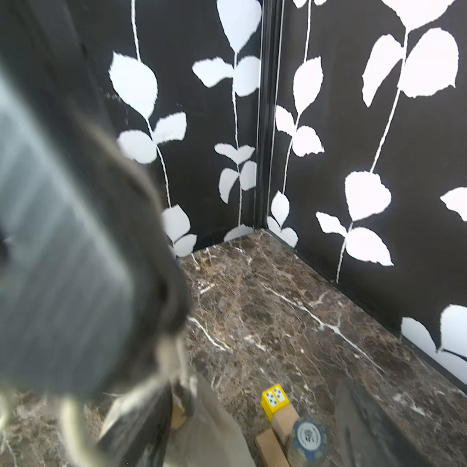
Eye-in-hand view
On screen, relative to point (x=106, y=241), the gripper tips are lower.
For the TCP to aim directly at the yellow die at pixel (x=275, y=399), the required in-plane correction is 3.4 cm to the right and 26.2 cm down.
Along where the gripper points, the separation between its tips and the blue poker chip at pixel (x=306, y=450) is 10.0 cm.
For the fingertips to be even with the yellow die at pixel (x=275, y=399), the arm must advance 17.2 cm.
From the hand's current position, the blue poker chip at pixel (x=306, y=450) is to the right.
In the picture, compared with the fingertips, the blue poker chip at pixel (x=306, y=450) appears lower.
